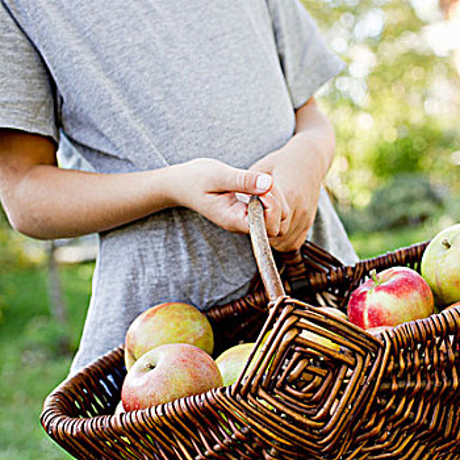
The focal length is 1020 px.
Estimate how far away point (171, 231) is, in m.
0.97
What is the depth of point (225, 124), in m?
0.98
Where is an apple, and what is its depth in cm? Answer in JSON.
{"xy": [168, 376], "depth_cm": 79.8}
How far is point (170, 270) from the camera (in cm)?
97.5
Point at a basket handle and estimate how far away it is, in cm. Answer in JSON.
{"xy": [263, 250], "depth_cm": 79.8}
